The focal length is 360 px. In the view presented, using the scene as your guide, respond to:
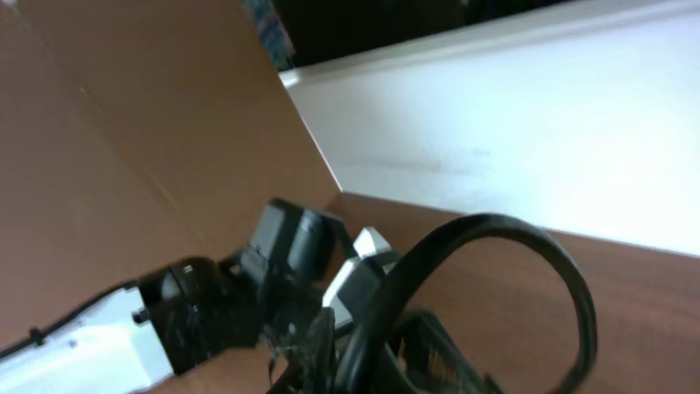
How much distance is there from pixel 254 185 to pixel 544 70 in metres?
0.705

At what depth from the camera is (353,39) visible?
0.856 m

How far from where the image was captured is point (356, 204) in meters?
1.041

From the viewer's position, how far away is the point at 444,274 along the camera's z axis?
0.704m

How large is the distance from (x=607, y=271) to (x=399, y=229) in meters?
0.423

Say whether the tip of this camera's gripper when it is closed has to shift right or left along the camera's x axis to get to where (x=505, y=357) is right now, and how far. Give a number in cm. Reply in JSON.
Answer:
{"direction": "right", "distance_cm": 23.9}

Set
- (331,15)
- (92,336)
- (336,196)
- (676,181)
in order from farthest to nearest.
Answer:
1. (336,196)
2. (331,15)
3. (676,181)
4. (92,336)

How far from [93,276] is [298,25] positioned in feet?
2.513

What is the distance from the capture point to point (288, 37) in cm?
97.9

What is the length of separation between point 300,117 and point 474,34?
0.558 meters

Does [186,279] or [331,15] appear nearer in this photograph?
[186,279]

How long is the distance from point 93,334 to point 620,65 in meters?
0.612

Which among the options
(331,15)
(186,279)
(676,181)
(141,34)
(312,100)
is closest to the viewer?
(186,279)

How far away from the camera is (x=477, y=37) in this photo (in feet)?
1.842

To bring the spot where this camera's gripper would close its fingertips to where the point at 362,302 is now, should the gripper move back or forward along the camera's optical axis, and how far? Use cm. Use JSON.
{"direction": "forward", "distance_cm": 14.1}

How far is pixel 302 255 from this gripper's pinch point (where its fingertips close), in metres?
0.207

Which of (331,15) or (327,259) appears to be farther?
(331,15)

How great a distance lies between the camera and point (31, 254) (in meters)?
0.649

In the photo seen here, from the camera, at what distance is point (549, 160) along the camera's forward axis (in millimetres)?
595

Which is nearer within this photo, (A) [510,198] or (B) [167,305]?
(B) [167,305]

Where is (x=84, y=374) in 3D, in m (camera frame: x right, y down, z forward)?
(-0.162, 0.111, 0.218)

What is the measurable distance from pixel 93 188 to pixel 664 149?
3.158 ft

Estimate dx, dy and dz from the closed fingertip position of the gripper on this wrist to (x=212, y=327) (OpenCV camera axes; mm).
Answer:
(-97, 60, 161)

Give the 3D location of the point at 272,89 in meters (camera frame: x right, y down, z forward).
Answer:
(-0.197, -0.286, 0.947)

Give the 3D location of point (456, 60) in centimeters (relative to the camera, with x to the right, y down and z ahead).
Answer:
(18.4, -22.7, 59.2)

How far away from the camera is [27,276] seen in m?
0.651

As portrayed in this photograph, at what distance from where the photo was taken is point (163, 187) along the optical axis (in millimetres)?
795
